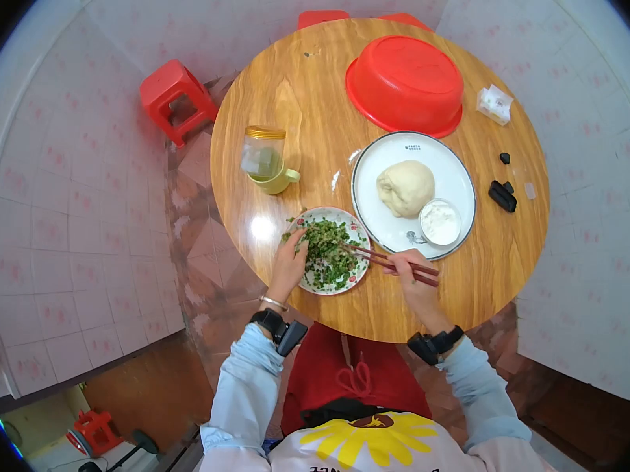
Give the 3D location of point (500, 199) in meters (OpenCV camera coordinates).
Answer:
(0.562, -0.111, 0.572)

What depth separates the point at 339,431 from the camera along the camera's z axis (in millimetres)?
221

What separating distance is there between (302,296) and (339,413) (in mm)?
308

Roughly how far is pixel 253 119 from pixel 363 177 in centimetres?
36.8

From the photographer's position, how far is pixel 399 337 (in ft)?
1.802

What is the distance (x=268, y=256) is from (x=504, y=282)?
2.252ft

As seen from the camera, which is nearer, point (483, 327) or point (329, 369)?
point (329, 369)

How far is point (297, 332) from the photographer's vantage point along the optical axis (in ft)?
1.318

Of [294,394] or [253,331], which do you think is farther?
[294,394]

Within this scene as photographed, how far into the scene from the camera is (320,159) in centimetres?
61.1

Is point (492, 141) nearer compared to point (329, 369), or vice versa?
point (329, 369)

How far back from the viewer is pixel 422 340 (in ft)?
1.216

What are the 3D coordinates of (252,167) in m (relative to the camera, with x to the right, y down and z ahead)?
(-0.122, -0.132, 0.449)

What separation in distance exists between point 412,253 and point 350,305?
24.7cm

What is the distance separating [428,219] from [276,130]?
381 millimetres

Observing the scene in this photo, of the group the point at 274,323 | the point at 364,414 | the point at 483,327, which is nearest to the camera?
the point at 364,414

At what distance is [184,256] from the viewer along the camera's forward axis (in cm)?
136.3

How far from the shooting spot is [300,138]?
0.622 m

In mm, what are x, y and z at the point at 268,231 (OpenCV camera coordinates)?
(-116, -12, 596)

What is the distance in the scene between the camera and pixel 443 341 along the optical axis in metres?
0.332

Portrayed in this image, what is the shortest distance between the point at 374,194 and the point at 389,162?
0.352 ft

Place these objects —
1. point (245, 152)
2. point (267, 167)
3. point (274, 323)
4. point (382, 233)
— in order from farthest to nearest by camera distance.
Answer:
point (382, 233)
point (267, 167)
point (245, 152)
point (274, 323)

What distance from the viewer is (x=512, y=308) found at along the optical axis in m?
1.266
